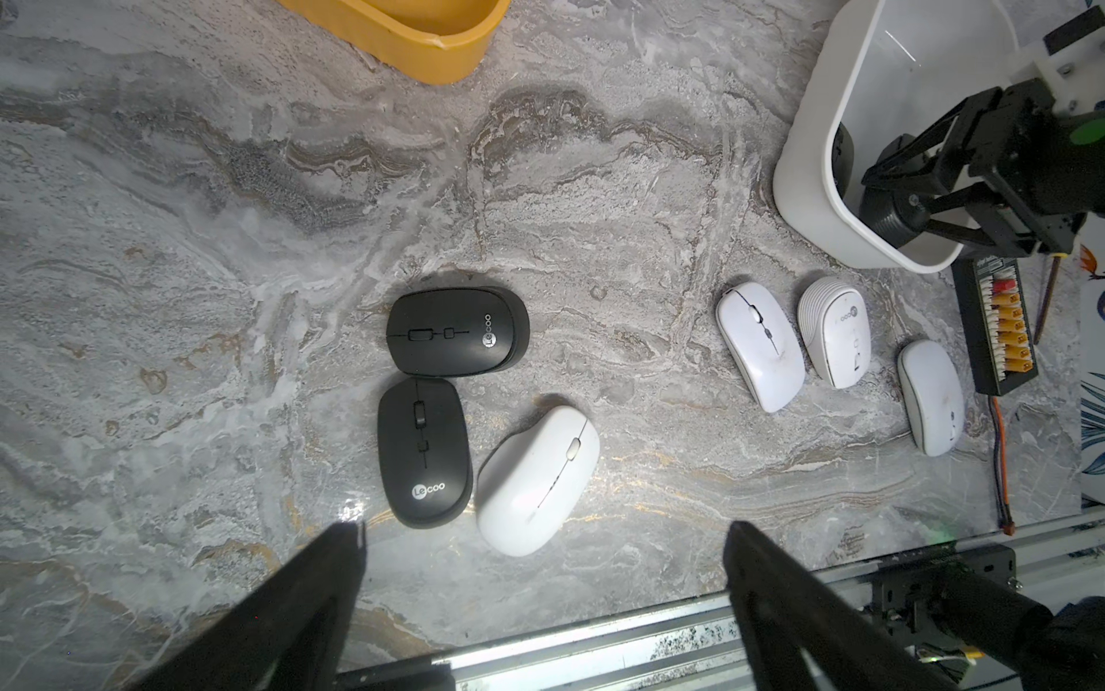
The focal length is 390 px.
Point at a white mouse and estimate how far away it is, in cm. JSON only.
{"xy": [538, 478], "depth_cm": 27.0}
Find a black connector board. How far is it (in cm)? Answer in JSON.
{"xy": [996, 323], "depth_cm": 40.9}
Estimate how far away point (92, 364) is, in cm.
23.2
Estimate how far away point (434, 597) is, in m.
0.283
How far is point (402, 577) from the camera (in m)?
0.278
